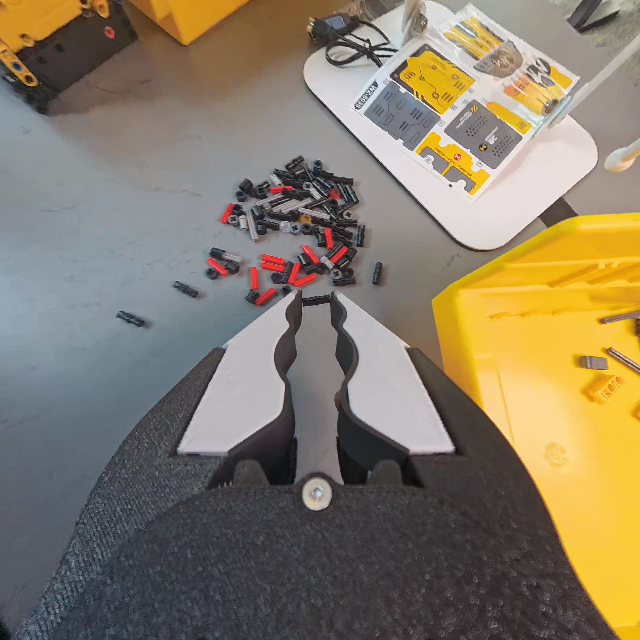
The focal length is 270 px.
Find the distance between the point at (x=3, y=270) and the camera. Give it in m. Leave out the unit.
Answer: 0.179
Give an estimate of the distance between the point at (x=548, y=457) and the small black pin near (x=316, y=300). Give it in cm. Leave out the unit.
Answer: 17.8
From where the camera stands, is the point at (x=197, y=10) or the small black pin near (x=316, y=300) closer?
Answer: small black pin near (x=316, y=300)
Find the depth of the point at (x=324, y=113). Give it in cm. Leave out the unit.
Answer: 22.4
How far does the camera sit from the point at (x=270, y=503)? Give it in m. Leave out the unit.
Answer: 0.050
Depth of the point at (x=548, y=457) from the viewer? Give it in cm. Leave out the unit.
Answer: 16.9
